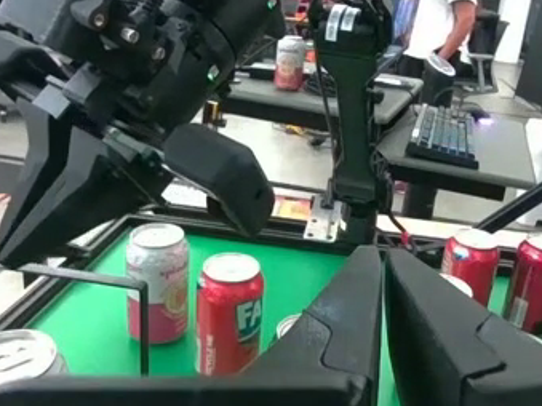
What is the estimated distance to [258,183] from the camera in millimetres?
244

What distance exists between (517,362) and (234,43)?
263 millimetres

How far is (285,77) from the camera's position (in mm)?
1220

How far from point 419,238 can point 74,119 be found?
65.3cm

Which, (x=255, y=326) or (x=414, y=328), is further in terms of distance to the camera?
(x=255, y=326)

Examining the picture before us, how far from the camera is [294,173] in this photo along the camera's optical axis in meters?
3.236

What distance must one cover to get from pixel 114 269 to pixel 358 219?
356 millimetres

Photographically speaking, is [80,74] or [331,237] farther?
[331,237]

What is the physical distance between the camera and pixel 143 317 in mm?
382

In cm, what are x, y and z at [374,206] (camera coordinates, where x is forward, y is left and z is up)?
(78.1, -15.9, -0.6)

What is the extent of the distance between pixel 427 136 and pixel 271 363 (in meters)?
1.138

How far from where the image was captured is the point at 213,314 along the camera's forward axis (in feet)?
1.651

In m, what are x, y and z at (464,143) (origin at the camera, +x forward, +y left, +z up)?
(1.145, -0.445, 0.137)

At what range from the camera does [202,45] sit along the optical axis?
277 mm

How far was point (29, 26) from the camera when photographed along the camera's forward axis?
0.221m

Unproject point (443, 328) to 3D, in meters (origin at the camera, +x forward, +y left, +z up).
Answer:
(0.068, -0.023, -0.017)

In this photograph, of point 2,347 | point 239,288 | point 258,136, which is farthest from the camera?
point 258,136

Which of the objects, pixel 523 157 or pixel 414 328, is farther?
pixel 523 157

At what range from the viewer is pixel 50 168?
0.270 meters

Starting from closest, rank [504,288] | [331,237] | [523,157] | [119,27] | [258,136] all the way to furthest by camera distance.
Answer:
[119,27] → [504,288] → [331,237] → [523,157] → [258,136]

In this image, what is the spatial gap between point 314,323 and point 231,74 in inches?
9.98

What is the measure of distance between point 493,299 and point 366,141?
283 millimetres

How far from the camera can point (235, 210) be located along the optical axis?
24.0cm
